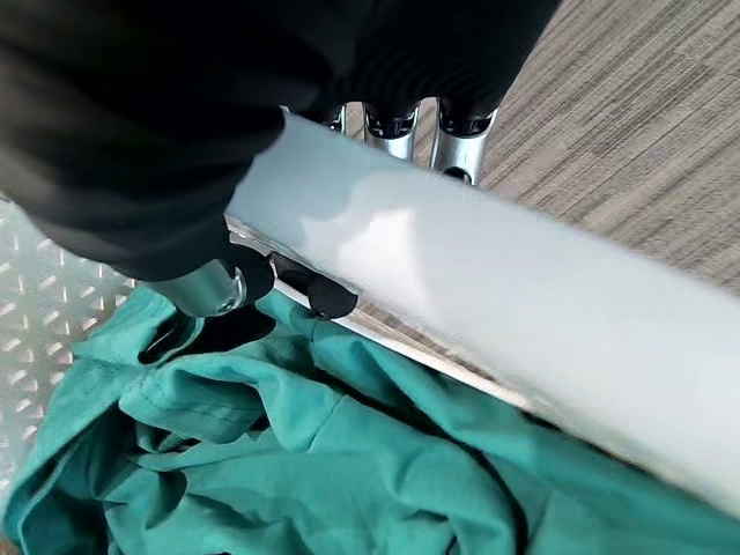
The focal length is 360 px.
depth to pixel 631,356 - 6.3cm
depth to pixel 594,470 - 10.2cm
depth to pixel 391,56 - 6.5cm
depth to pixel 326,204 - 7.5cm
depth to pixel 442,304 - 7.2cm
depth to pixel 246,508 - 13.9cm
